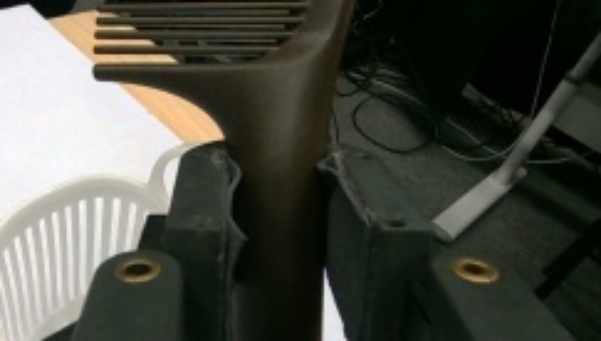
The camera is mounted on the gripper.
depth from camera for the basket at <65, 255>
Give it in mm. 246
What distance is the comb at <253, 45> from the camera at, in mm? 81
Range to pixel <396, 287>, in mm? 74
